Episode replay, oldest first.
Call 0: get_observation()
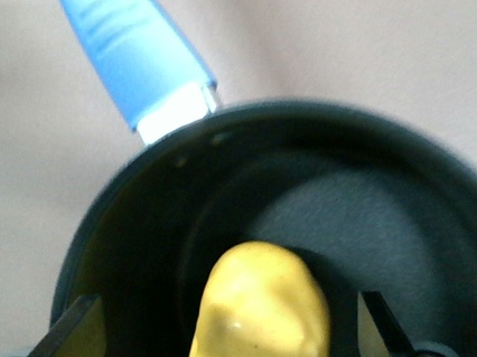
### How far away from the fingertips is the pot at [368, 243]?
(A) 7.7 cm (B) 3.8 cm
A

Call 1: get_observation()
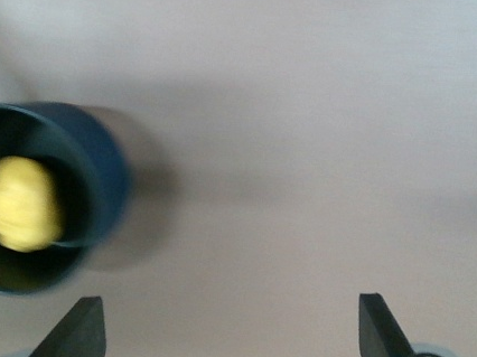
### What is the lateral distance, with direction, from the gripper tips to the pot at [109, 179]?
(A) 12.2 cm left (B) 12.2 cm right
A

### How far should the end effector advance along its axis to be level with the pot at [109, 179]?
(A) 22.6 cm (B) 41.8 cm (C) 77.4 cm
A

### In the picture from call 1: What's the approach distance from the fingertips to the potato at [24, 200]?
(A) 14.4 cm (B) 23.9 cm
B

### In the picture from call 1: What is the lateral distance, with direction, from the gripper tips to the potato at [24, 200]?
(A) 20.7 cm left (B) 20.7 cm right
A

